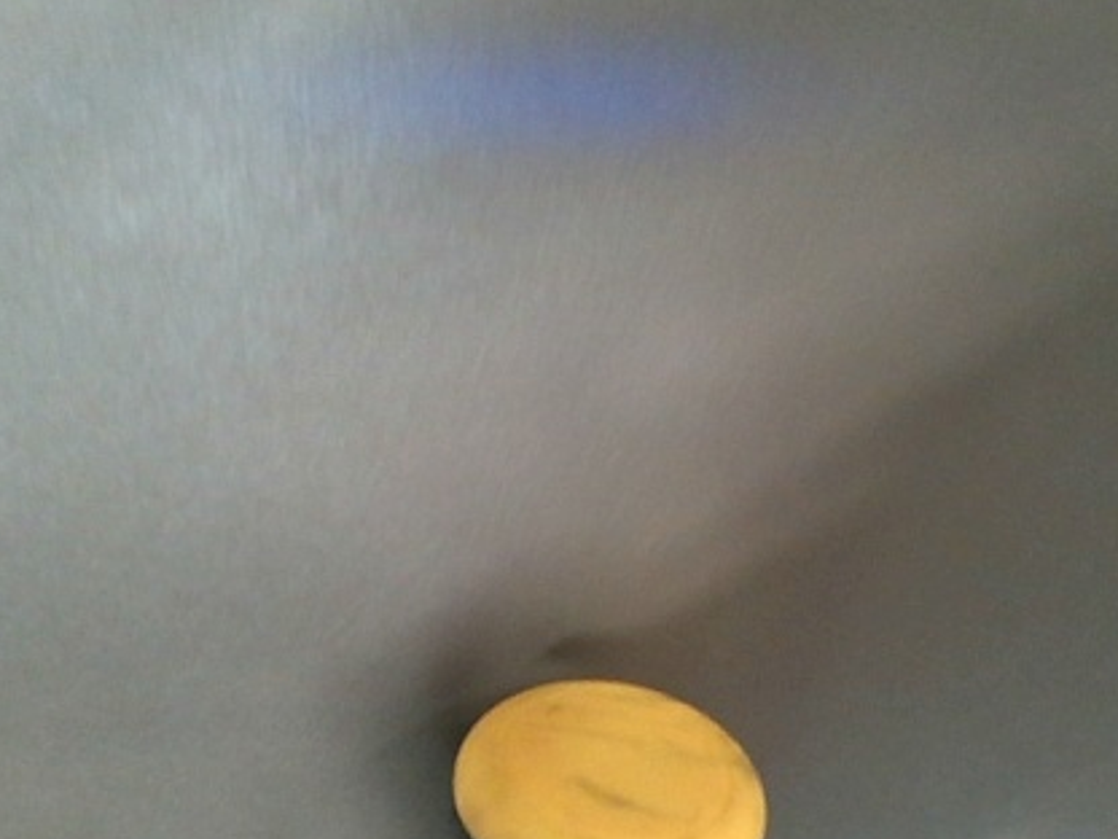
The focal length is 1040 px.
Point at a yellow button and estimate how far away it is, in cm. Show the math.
Position in the image: (603, 791)
Opposite edges: (455, 794), (761, 794)
Apparent size = 761 - 455 = 306 px
True size ~ 4.0 cm
Distance = focal length * true size / apparent size = 1040 * 4.0 / 306 = 13.6 cm
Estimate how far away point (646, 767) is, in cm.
13.7
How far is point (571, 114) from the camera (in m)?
0.12
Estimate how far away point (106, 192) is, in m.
0.13
